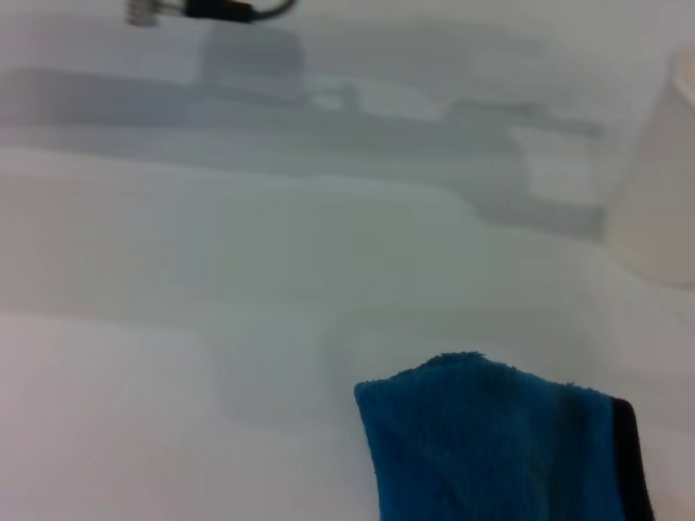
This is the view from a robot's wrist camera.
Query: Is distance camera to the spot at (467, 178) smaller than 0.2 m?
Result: no
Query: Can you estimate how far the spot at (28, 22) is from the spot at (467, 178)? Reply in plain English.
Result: I'd say 0.25 m.
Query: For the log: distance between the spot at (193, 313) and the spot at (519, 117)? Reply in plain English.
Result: approx 0.19 m
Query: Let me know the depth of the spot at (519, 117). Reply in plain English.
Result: Maybe 0.34 m.
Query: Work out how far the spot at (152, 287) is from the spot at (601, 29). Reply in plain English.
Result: approx 0.30 m
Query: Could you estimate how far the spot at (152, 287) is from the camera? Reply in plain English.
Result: Roughly 0.26 m.
